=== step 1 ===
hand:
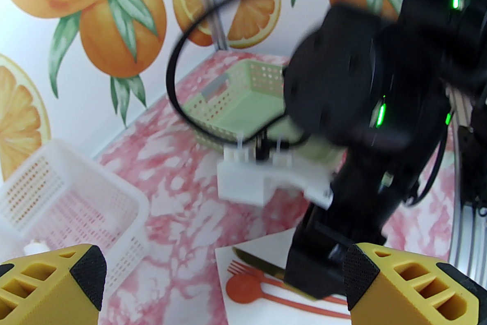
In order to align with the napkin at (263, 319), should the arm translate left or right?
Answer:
right
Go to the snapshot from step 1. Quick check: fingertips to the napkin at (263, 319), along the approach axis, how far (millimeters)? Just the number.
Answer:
75
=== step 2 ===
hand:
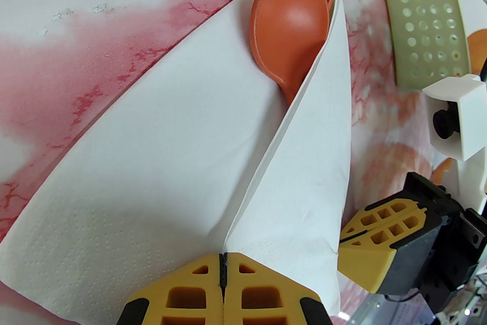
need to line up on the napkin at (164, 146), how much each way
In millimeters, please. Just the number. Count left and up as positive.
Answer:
[11, 42]
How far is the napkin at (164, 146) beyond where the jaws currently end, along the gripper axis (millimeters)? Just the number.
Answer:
8
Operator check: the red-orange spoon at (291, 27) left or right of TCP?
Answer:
right
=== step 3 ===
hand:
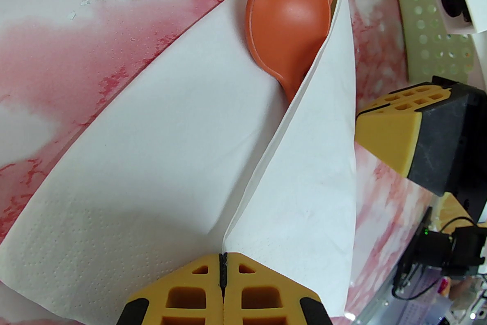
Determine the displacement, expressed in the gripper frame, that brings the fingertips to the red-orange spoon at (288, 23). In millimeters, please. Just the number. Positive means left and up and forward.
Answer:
[-31, 73, 39]
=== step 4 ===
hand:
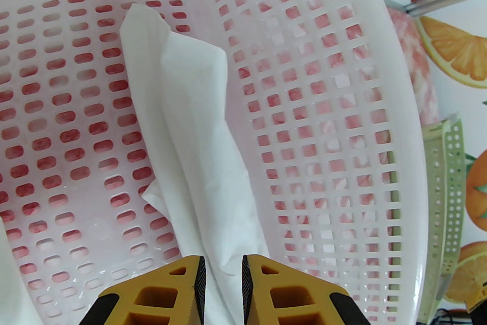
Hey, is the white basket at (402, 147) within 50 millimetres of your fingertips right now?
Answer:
no
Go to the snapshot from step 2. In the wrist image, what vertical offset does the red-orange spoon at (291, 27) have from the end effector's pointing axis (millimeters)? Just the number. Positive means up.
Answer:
72
